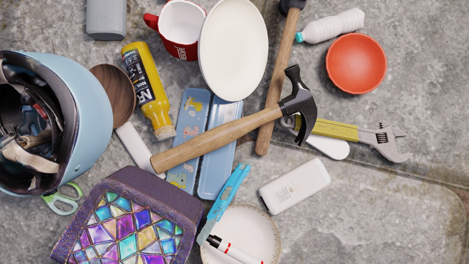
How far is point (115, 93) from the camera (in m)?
0.61
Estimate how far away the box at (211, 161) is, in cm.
64.0
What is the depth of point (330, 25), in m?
0.64
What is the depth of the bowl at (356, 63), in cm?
66.8
